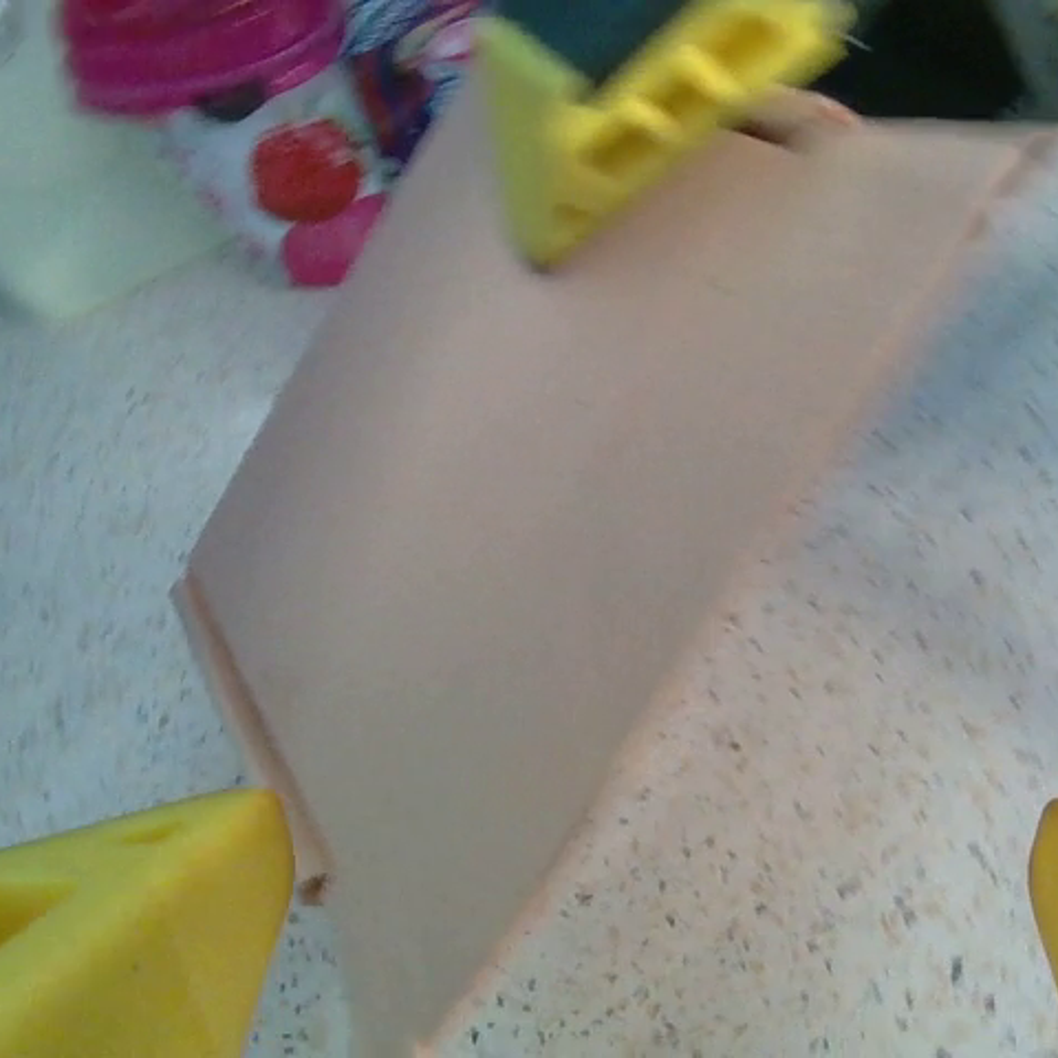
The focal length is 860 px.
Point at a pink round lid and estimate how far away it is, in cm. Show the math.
Location: (144, 56)
Edges: (69, 57), (336, 57)
Size in the image = 336 - 69 = 267 px
Actual size ≈ 8.5 cm
Distance from the camera = focal length × actual size / size in the image = 860 × 8.5 / 267 = 27.4 cm
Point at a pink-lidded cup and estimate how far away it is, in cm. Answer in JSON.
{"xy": [241, 82], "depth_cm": 26.7}
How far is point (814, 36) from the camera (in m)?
0.124
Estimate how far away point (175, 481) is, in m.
0.313
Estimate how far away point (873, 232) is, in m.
0.111
